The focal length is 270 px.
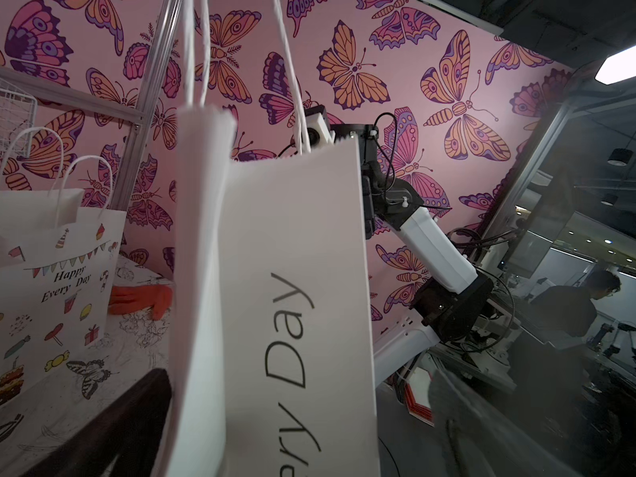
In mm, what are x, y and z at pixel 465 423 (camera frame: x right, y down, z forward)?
(45, 53, 86)

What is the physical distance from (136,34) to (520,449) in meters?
0.911

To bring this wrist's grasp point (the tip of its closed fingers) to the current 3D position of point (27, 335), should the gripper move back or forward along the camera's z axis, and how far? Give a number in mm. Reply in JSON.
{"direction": "forward", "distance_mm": 268}

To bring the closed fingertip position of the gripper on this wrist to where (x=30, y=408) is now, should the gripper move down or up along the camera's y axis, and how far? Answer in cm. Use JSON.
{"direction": "down", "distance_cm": 19.3}

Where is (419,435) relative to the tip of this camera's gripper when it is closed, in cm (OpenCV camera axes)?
(26.9, 43.2, 62.8)

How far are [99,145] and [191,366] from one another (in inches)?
32.64

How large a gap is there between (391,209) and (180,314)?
1.171 ft

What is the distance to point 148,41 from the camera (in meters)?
0.667

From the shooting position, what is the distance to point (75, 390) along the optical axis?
1.412ft

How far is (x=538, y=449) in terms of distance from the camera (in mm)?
67

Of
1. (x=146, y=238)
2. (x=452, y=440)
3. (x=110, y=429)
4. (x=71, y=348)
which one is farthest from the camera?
(x=146, y=238)

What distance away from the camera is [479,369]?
44.60 inches

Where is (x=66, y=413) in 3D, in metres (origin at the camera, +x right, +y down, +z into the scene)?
(-0.393, 0.256, 0.399)

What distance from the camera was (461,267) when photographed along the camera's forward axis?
18.43 inches

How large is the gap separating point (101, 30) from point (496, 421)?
2.791 ft

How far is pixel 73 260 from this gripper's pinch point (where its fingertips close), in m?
0.481

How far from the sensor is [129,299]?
0.641 meters

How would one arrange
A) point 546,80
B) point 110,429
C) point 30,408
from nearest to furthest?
point 110,429, point 30,408, point 546,80

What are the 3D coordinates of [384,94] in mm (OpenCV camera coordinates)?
(170, -349, 697)

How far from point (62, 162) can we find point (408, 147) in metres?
0.847

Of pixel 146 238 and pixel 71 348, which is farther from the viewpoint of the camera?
pixel 146 238

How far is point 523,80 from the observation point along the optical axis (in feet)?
2.198

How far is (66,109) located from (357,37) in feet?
2.270

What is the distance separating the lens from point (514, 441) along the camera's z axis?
2.78 inches

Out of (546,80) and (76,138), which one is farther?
(546,80)

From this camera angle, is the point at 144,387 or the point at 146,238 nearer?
the point at 144,387

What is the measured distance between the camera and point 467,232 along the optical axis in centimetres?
74.2
